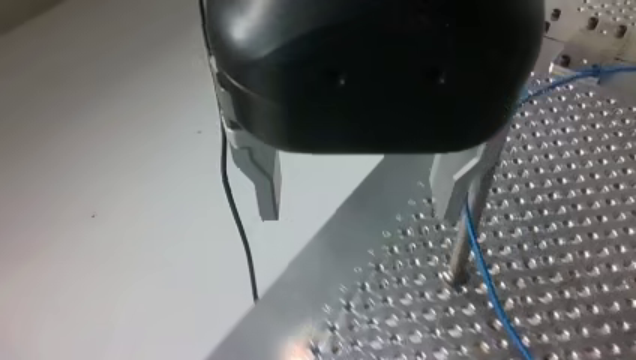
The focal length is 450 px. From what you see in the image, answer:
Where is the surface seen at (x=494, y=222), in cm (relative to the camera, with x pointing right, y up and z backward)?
(14.2, -2.4, -38.0)

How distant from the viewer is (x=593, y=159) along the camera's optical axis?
1.329ft

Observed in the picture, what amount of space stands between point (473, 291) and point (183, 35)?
1679 mm

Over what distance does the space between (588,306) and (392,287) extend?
139 mm

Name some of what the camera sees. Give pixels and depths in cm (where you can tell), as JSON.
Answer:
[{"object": "blue cable", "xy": [489, 284]}, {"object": "thin upright post", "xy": [461, 248], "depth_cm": 31.7}]

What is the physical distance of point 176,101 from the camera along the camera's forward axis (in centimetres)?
145.3

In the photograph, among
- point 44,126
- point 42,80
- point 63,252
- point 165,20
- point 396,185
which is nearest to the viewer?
point 396,185

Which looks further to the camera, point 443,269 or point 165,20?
point 165,20

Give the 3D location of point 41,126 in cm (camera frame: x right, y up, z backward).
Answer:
(-90.5, 21.6, -146.8)

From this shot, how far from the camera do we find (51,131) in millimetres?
1442

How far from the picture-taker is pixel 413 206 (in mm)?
394

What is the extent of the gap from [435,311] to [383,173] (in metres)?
0.138

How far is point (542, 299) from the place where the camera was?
0.337 metres

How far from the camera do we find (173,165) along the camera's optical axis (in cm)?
111.2

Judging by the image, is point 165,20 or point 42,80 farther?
point 165,20

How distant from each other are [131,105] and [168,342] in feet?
3.055

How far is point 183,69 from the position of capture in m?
1.573

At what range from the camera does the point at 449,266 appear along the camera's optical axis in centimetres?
35.7
